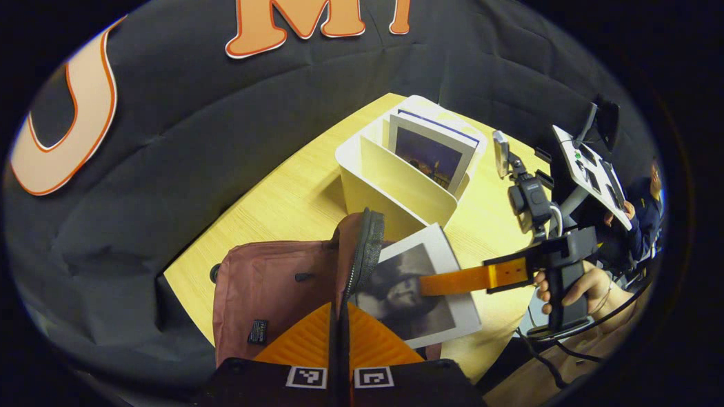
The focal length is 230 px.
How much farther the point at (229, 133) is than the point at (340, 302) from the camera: 8.9 in.
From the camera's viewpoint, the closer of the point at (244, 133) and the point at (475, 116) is the point at (244, 133).
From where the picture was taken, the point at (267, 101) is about 15.3 in away.
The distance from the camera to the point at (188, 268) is 15.3 in.
